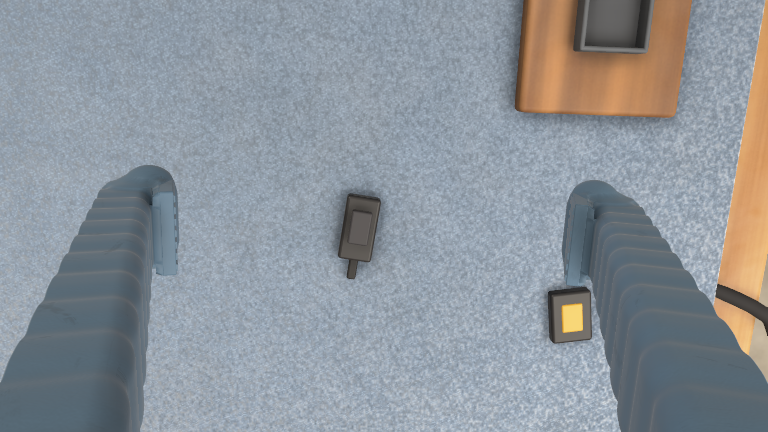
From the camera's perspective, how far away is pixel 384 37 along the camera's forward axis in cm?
49.7

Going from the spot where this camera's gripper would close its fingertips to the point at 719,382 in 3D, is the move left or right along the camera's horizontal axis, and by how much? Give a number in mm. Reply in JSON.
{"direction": "right", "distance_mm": 69}

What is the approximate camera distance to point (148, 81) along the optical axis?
0.50 m

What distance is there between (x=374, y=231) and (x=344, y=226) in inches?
1.05

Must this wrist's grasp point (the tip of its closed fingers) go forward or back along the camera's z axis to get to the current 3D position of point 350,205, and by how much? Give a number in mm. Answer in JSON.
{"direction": "forward", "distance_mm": 213}

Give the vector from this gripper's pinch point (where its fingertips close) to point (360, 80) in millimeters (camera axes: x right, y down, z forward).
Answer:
(-15, -116, 201)

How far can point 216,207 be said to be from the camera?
52.2 cm

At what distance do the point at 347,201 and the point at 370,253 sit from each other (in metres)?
0.05

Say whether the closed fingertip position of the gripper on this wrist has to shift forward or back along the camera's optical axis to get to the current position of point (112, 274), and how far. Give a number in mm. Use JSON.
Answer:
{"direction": "back", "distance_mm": 146}

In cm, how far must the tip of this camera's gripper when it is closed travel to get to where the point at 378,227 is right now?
23.0

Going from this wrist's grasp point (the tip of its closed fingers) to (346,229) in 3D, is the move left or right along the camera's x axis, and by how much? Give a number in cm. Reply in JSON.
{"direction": "left", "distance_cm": 2.8}

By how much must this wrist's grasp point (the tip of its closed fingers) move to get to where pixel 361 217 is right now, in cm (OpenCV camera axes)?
(-1.4, 0.0, 20.8)

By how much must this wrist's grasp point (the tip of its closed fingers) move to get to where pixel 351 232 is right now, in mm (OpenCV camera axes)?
(-23, 13, 210)

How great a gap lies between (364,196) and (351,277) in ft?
0.25

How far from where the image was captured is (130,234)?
197 millimetres

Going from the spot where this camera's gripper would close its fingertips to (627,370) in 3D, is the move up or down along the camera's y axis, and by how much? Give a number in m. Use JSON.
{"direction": "down", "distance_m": 0.036}

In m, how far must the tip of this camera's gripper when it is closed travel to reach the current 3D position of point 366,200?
0.21

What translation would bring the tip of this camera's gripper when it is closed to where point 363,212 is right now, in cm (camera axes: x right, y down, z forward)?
(-1.2, -0.4, 20.8)

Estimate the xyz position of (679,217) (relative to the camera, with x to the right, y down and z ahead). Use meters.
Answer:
(0.269, 0.001, 0.544)

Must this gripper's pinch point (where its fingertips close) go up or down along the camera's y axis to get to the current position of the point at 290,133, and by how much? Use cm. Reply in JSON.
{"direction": "up", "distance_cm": 7.2}
